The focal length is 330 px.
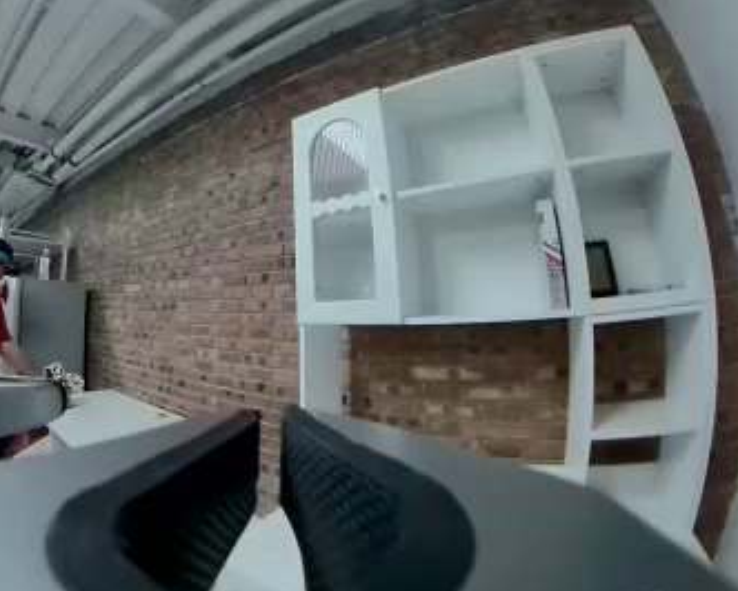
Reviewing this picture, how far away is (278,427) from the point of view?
1321 mm

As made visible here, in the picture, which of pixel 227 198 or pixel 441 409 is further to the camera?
pixel 227 198

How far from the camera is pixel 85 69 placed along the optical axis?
1.375m

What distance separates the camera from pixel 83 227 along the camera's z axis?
210.9cm

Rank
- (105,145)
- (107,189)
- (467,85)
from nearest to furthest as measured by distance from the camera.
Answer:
(467,85), (105,145), (107,189)

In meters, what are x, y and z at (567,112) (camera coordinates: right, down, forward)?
(0.618, -0.505, 0.897)

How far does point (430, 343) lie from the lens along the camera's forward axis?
3.688 ft

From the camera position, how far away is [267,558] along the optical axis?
622 mm

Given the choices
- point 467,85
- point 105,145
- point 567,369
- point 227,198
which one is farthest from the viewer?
point 105,145

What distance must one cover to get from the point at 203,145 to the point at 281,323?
110.5 cm

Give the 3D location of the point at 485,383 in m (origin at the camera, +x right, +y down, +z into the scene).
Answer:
(0.359, 0.268, 1.060)

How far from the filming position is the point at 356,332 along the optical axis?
1.215 metres

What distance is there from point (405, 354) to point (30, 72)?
286.4 cm

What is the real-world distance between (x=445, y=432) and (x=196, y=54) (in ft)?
6.187

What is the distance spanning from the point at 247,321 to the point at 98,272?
1571mm

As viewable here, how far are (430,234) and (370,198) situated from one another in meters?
0.277

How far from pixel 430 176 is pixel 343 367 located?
28.25 inches

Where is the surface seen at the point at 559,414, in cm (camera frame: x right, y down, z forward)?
(56.4, 34.9, 97.9)

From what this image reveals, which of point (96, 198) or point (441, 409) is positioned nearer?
point (441, 409)

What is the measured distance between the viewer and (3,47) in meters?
0.893

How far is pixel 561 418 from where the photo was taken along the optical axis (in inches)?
38.47

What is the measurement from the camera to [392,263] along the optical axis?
83.9cm

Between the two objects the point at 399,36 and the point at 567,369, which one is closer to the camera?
the point at 567,369
